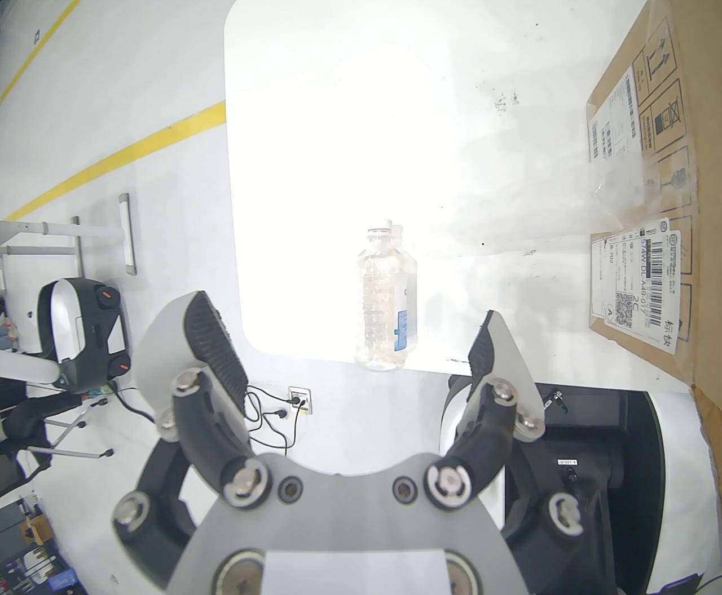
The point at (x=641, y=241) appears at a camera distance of 0.169 meters.
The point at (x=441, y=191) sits 0.322 meters from the camera.
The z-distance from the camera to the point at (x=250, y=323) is 0.464 meters.
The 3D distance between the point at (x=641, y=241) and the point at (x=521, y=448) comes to 0.190 meters.
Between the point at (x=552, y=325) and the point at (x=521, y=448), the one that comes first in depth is the point at (x=521, y=448).
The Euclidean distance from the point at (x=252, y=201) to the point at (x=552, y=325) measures 0.447 meters.
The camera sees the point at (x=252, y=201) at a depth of 0.431 meters.
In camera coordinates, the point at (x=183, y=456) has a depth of 0.079 meters.
